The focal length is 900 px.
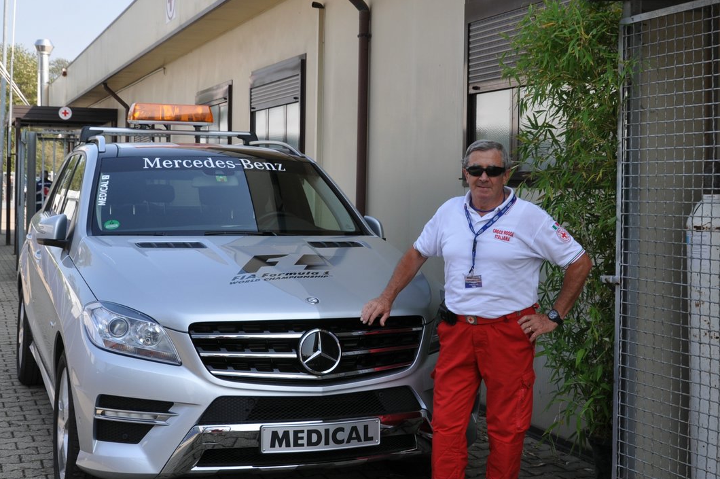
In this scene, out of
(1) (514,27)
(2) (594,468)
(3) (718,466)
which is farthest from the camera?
(1) (514,27)

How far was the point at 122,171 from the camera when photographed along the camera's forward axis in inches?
219

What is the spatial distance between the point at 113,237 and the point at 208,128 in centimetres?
864

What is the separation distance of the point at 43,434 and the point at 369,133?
432cm

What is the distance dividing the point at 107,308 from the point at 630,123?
103 inches

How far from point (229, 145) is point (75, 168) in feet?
3.50

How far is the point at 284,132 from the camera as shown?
1159 cm

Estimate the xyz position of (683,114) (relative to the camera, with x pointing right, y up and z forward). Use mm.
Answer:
(1553, 599, 4284)

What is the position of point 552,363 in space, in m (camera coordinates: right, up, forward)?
(1.03, -0.66, 4.83)

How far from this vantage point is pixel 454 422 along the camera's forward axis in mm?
4224

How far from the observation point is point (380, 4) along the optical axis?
868 centimetres

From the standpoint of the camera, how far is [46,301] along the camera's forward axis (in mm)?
5423

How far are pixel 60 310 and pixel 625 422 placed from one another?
2.91m

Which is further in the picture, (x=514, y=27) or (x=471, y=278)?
(x=514, y=27)

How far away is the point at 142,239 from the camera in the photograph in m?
5.00

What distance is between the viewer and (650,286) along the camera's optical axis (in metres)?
4.37

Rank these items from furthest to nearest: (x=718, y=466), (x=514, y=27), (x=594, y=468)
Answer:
(x=514, y=27) → (x=594, y=468) → (x=718, y=466)

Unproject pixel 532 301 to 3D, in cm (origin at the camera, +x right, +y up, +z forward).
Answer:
(79, -28, 414)

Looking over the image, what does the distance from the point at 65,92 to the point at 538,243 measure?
87.6 ft

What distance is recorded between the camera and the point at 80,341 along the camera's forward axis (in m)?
4.21

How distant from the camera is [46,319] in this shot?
537 centimetres

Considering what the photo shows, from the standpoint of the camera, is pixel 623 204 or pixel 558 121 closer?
pixel 623 204

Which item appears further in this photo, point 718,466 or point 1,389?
point 1,389
